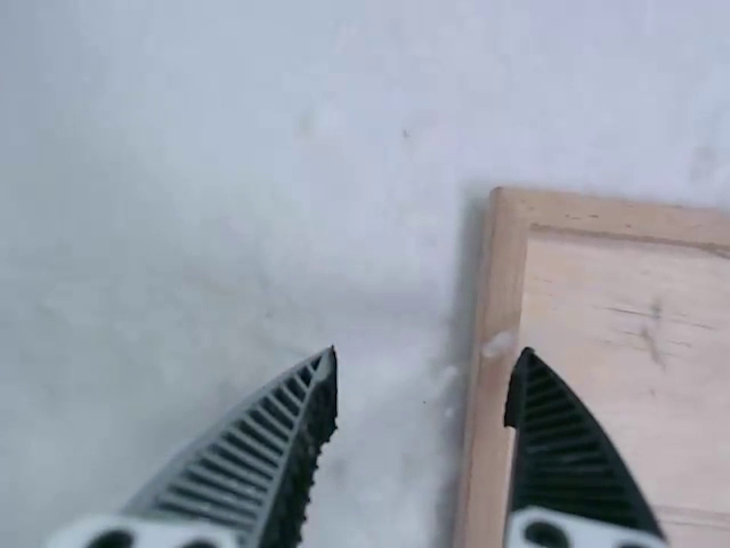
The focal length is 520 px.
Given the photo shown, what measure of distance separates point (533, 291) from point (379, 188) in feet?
0.162

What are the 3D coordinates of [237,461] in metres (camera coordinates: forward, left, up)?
(0.093, 0.021, -0.035)

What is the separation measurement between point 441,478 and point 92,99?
135 mm

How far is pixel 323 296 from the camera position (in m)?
0.137

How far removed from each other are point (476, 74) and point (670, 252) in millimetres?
71

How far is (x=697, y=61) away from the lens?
5.60 inches

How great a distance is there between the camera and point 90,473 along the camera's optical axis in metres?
0.135

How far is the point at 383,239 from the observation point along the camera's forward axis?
13.8cm

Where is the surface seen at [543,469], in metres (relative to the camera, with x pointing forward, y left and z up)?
(0.090, -0.033, -0.035)

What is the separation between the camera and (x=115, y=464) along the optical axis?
0.135 metres

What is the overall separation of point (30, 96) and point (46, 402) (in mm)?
79

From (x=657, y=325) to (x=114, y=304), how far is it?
144 millimetres

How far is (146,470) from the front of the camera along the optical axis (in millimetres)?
136

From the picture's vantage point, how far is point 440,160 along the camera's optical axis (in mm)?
139

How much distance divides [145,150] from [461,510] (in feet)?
0.410

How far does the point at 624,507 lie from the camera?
8.2cm

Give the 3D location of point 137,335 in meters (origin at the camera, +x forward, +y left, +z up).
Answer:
(0.135, 0.056, -0.017)

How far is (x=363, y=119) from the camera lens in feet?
0.451
